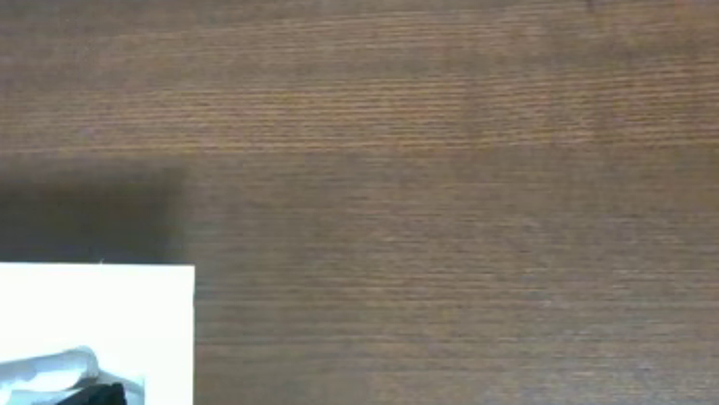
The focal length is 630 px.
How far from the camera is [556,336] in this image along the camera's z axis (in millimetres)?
282

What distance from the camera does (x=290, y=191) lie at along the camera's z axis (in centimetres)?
30.5

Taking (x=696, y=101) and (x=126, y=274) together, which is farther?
(x=696, y=101)

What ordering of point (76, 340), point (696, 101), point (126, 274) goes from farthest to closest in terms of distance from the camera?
point (76, 340) → point (696, 101) → point (126, 274)

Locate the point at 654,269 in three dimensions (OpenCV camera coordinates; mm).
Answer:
(138, 31, 279)

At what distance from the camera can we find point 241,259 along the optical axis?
0.304 m

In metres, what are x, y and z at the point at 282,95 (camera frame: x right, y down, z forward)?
(-0.037, -0.052, 0.310)

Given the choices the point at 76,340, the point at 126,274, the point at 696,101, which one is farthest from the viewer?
the point at 76,340

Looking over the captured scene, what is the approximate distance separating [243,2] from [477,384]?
21.7 cm

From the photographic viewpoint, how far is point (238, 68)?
12.35 inches

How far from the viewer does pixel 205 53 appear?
1.038 feet

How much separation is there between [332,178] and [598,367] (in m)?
0.152

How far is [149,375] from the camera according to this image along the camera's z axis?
253 mm

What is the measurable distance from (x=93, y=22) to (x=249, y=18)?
7.9 centimetres

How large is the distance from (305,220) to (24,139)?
0.146m

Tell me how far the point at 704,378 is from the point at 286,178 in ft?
0.708

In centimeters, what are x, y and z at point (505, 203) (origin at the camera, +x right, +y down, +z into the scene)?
(7.0, 0.0, 29.1)

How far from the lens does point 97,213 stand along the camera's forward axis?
0.315 metres

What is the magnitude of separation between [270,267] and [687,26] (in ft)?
0.762

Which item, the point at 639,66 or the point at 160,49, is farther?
the point at 160,49

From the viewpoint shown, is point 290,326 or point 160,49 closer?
point 290,326

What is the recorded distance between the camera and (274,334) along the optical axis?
0.299m

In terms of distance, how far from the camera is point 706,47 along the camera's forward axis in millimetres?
285
